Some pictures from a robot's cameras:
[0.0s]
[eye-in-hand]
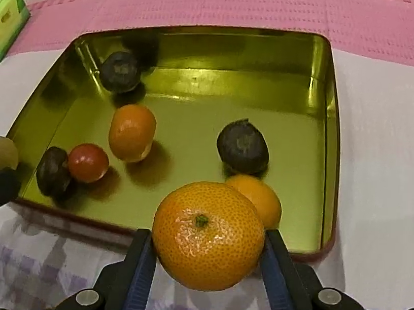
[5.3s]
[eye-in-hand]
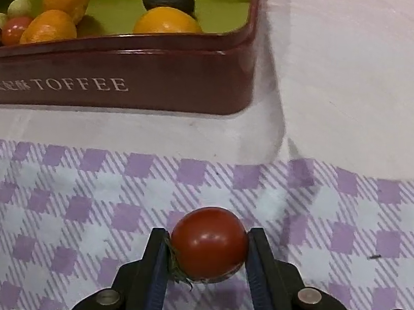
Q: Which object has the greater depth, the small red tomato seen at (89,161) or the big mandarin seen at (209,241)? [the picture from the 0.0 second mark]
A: The small red tomato, I'd say.
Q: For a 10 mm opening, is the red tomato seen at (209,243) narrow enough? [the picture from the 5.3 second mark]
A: no
